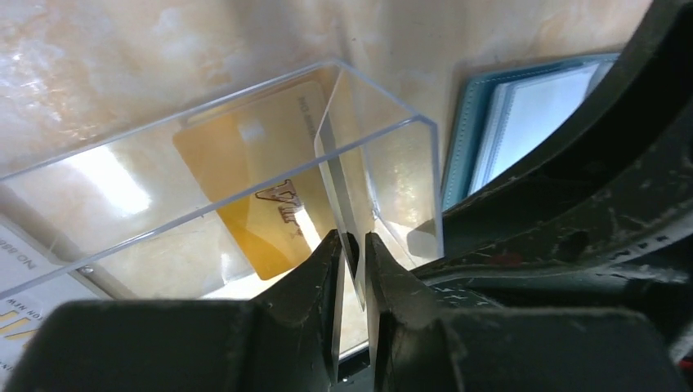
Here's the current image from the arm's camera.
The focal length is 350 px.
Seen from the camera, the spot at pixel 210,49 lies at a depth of 0.118 m.
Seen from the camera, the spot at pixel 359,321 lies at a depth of 0.248 m.
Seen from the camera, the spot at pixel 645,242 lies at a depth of 0.065 m.
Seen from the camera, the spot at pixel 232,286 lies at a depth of 0.182 m.
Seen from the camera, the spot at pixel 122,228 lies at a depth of 0.141 m.
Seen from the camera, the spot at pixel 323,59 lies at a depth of 0.134 m.
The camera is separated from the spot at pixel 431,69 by 0.154 m.
